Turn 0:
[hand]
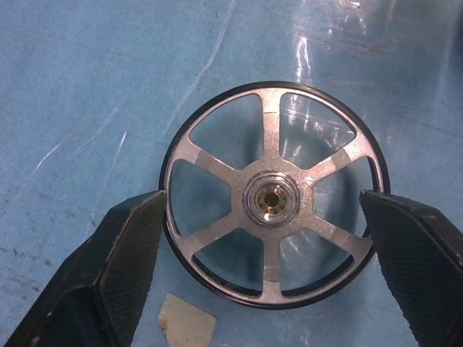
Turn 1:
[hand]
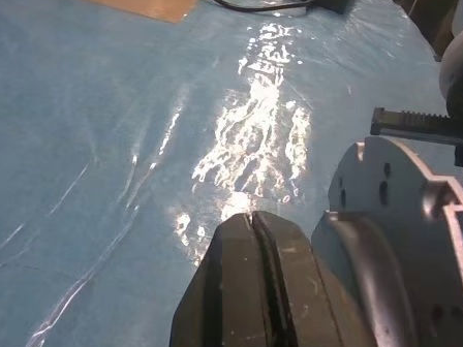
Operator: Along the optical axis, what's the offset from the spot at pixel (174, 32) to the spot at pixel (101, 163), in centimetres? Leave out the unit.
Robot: -16.9
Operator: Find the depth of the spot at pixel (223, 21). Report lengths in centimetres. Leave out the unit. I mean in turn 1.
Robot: 44.5
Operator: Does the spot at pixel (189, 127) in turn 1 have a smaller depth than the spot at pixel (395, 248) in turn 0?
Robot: no
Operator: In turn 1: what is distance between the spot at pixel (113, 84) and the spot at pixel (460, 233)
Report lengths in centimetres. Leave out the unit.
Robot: 26.2
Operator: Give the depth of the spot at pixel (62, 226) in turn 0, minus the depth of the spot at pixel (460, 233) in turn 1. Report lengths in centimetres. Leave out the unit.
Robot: 4.1
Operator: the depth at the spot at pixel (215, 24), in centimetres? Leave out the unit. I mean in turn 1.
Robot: 43.6
